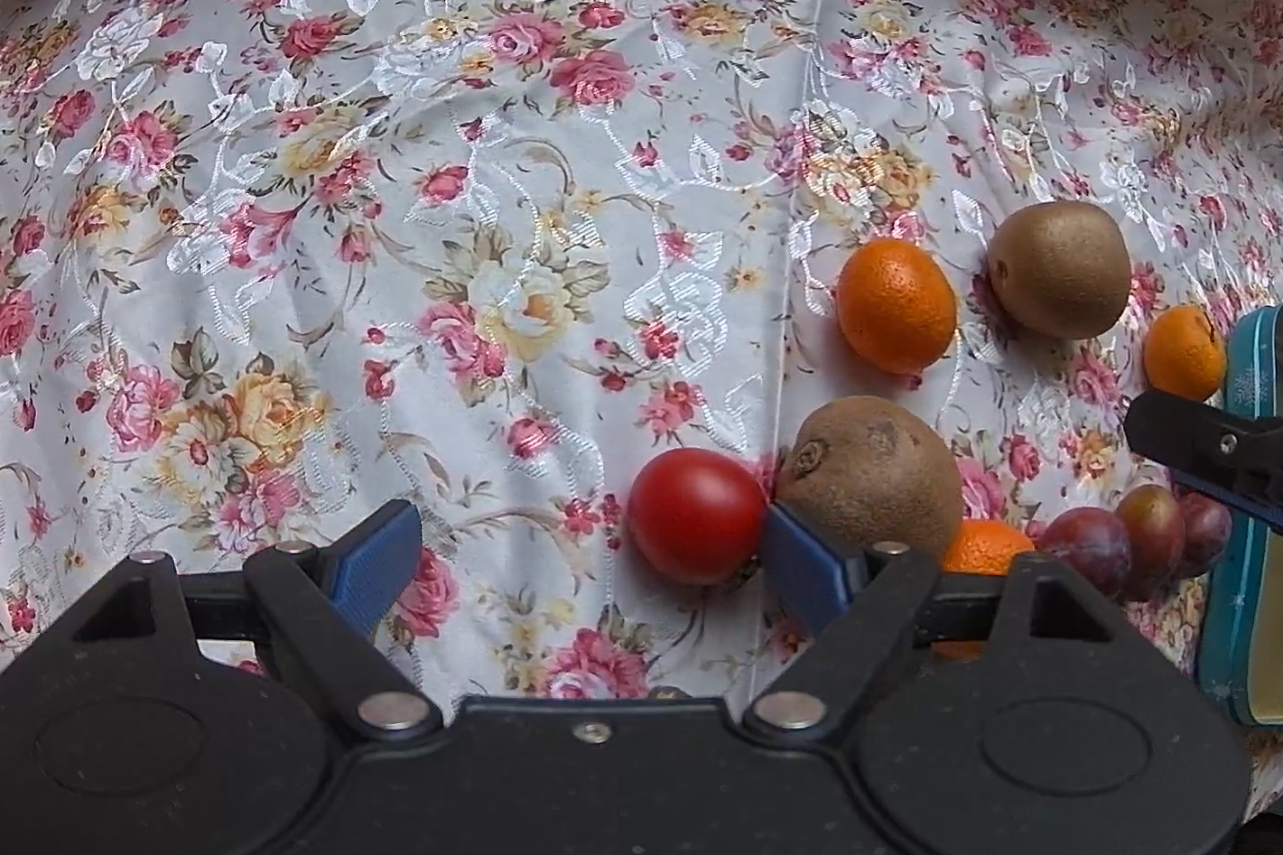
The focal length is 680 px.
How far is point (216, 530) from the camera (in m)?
0.16
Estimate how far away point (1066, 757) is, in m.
0.04
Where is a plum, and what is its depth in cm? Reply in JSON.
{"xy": [1087, 538], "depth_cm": 16.6}
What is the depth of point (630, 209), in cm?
20.8
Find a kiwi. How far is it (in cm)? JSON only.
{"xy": [1057, 256], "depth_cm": 18.3}
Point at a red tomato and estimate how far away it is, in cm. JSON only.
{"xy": [696, 509], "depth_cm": 15.6}
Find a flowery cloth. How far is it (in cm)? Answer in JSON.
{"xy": [330, 143], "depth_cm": 20.1}
